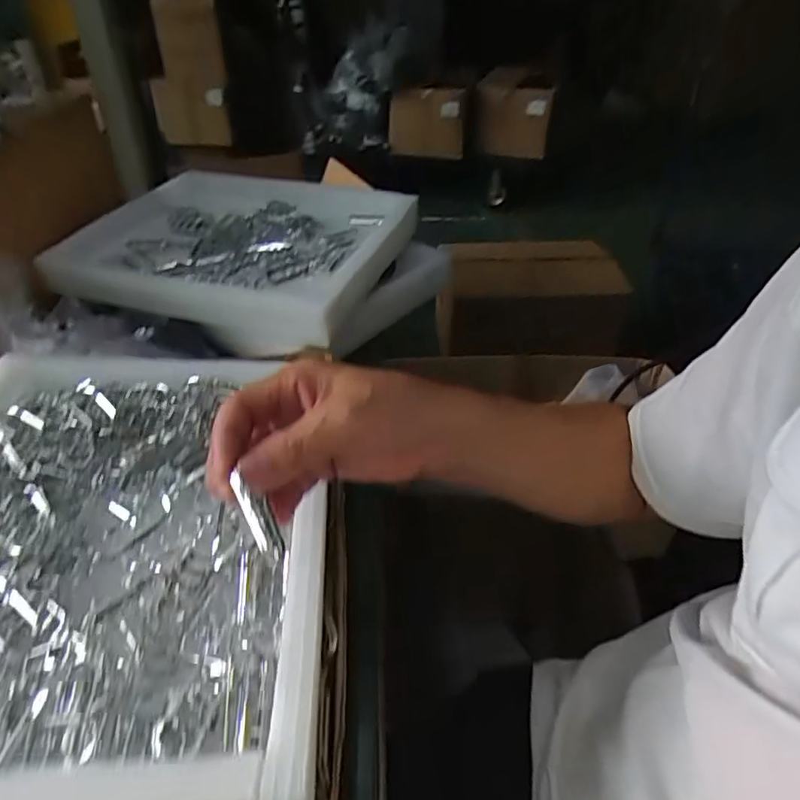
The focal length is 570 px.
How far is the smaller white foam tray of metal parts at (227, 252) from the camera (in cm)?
69.1
